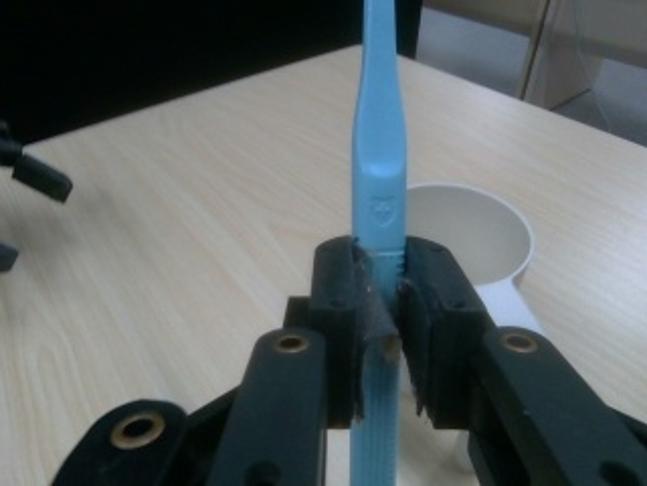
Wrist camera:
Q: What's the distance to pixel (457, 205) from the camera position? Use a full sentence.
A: Measured from the camera, pixel (457, 205) is 9 inches away.
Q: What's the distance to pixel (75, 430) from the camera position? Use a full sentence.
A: Measured from the camera, pixel (75, 430) is 10 inches away.
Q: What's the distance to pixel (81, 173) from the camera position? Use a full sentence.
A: Measured from the camera, pixel (81, 173) is 17 inches away.
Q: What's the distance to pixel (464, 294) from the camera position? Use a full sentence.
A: Measured from the camera, pixel (464, 294) is 3 inches away.
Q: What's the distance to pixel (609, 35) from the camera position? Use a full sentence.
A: Measured from the camera, pixel (609, 35) is 58 inches away.
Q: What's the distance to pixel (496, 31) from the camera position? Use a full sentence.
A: Measured from the camera, pixel (496, 31) is 80 inches away.
